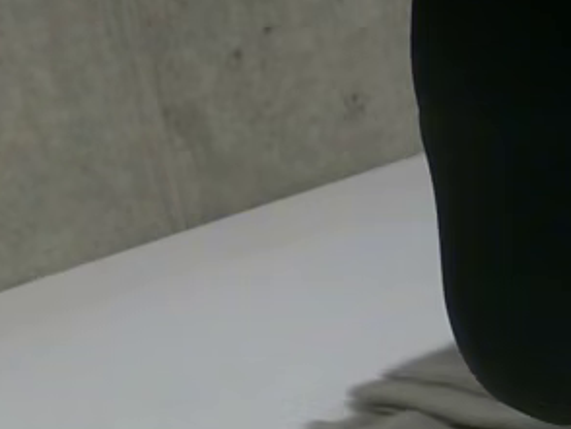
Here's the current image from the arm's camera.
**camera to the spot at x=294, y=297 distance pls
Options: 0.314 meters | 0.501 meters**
0.501 meters

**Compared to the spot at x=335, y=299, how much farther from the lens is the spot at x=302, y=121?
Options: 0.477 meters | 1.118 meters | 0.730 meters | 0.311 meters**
0.311 meters

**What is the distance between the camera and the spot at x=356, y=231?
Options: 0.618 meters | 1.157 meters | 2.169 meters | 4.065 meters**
0.618 meters

